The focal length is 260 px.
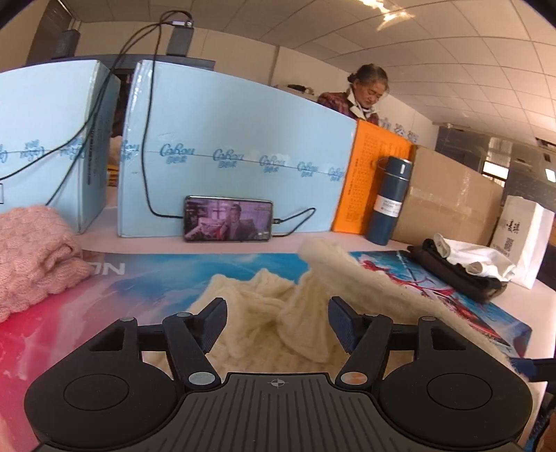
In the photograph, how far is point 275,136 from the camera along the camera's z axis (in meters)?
0.44

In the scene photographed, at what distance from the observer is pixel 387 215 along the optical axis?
0.60 meters

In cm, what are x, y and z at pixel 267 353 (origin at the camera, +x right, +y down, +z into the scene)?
(-1.1, 9.2, 19.6)

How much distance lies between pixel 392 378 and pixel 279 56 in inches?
178.20

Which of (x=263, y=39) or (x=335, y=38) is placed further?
(x=263, y=39)

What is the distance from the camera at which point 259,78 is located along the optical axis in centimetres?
355.9

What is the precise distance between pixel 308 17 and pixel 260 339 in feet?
11.56

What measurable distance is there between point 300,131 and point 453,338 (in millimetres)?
465

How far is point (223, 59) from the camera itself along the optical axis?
10.576 ft

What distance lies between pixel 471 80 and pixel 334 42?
2.04 m

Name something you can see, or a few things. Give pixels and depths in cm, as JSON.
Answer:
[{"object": "printed mat", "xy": [174, 275], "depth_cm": 30.2}]

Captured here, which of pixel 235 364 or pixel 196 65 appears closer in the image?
pixel 235 364

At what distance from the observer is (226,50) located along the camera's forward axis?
10.432 feet

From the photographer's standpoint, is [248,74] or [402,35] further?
[248,74]

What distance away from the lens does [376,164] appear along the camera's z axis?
611 millimetres

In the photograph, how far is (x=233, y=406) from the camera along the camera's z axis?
49 millimetres

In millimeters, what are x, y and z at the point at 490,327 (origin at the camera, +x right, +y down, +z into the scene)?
(357, 149, 315)

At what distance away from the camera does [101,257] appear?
11.43 inches
